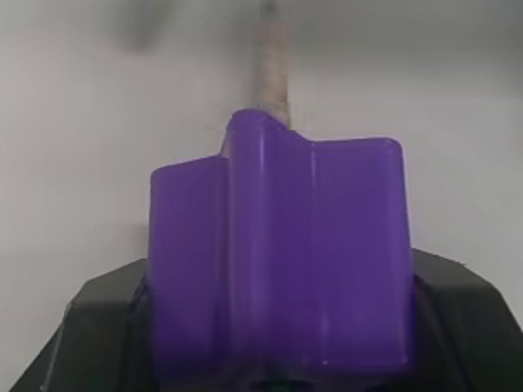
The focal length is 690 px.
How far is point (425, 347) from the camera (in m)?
0.07
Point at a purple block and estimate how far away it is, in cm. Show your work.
Pixel: (277, 267)
Opposite edges: (149, 247), (413, 251)
Apparent size = √((413 - 149)² + (251 - 247)²) = 264 px
Actual size ≈ 3.1 cm
Depth = focal length × actual size / apparent size = 690 × 3.1 / 264 = 8.1 cm
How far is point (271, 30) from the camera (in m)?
0.12
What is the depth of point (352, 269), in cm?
7.7
